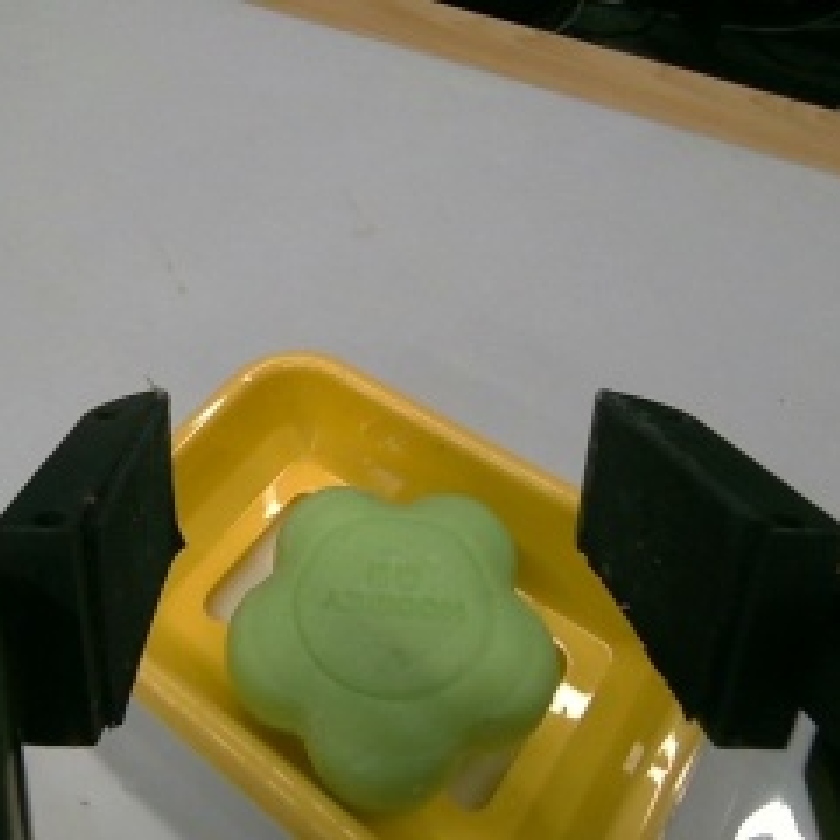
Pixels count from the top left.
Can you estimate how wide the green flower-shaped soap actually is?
6.0 cm
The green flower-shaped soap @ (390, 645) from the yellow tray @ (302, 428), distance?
7.9 cm
